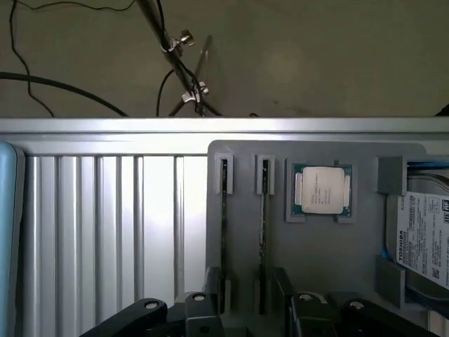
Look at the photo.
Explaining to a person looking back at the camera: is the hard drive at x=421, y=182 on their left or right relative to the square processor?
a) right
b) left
b
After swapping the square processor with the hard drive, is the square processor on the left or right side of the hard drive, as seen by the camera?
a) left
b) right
b
